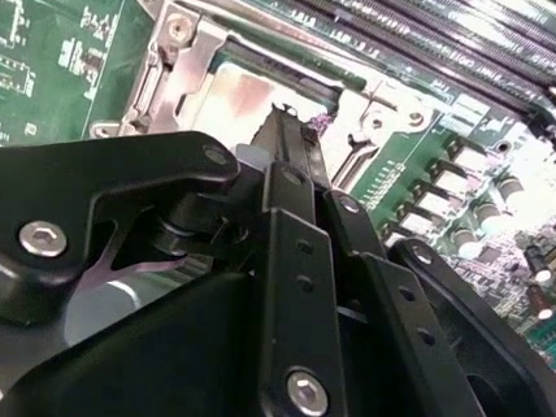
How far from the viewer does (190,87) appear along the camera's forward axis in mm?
162

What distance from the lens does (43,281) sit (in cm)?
6.7

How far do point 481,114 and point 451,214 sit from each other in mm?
41

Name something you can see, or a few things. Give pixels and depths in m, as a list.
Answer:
- cpu cover (173, 61): 0.161 m

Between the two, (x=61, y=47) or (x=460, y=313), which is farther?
(x=61, y=47)

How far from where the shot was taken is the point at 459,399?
0.250ft

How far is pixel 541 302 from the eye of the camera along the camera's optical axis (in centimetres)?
20.9

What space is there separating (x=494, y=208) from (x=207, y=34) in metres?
0.117

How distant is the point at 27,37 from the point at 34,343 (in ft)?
0.420

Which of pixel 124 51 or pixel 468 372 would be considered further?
pixel 124 51

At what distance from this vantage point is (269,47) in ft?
0.511

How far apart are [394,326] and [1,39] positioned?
154 mm

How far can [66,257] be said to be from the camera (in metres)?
0.070

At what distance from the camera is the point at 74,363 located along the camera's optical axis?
0.061 m

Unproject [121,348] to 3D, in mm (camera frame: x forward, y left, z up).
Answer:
(66, 20, -18)

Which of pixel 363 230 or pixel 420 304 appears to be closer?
pixel 420 304

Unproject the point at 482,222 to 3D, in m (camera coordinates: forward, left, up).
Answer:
(0.187, -0.072, -0.005)

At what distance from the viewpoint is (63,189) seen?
8.0 cm
